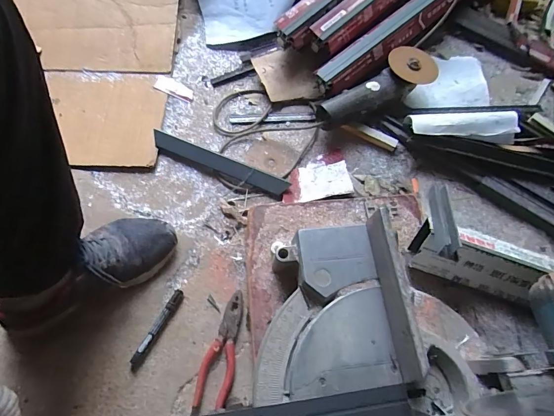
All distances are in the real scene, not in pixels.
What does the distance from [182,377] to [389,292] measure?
13.63 inches

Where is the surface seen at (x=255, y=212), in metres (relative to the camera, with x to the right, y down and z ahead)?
(-0.038, 0.007, 0.639)

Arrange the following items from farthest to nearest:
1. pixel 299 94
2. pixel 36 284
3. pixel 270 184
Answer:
pixel 299 94
pixel 270 184
pixel 36 284

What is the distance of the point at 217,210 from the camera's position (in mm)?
669

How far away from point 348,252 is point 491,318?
0.839ft

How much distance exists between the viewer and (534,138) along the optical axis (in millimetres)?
718

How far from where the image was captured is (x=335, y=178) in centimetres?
68.6

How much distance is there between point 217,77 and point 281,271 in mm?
462

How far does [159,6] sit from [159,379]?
76.8cm

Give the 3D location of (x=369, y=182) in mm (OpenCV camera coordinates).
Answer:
(177, -49, 694)

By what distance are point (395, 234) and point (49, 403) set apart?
0.560 m

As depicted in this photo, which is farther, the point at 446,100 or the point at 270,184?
the point at 446,100

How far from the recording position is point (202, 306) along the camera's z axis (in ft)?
1.974

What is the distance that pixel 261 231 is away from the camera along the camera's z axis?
0.625m

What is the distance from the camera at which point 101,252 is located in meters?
0.555

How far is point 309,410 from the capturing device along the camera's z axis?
410 millimetres

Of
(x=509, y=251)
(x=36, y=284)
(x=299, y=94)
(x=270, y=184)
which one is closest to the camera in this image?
(x=36, y=284)

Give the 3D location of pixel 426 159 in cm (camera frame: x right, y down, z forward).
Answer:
(29.7, -9.6, 71.6)

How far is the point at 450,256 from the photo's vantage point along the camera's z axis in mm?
488

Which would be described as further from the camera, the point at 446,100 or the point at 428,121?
the point at 446,100

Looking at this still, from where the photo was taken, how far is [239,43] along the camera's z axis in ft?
2.712

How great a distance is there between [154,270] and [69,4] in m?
0.667

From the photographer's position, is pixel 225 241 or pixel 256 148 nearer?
pixel 225 241
